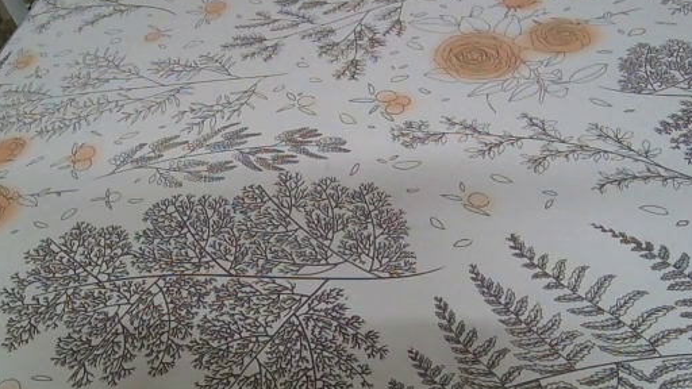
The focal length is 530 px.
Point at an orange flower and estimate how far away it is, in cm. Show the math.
Position in the image: (473, 57)
Edges: (434, 56), (518, 56)
Size in the image = 518 − 434 = 84 px
Physical size ≈ 3.9 cm
Distance from the camera = focal length × physical size ÷ size in the image = 530 × 3.9 ÷ 84 = 24.6 cm
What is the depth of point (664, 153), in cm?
19.9
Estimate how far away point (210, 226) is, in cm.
20.9
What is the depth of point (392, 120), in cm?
23.2
